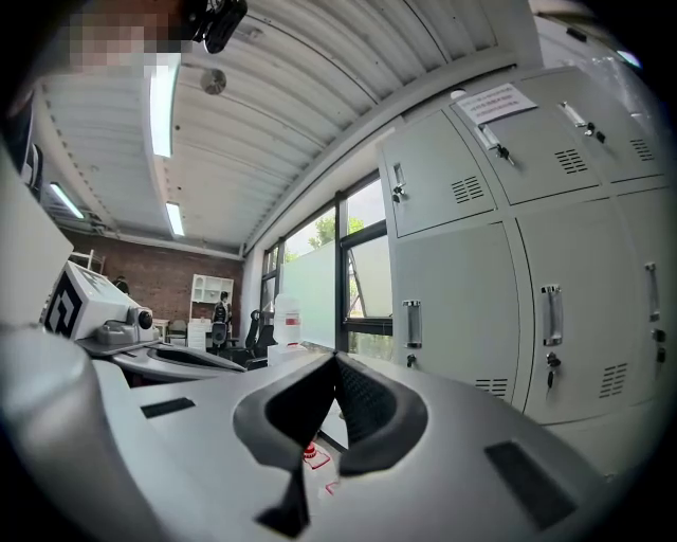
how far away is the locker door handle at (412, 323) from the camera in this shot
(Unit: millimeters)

about 356 mm

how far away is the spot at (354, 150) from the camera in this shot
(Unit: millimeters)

about 1313 mm

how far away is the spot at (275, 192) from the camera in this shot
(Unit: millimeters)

about 2173 mm

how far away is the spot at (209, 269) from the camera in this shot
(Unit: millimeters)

about 3352 mm

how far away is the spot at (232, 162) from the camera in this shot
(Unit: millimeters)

about 1513 mm

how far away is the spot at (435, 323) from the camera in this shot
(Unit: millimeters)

about 318 mm

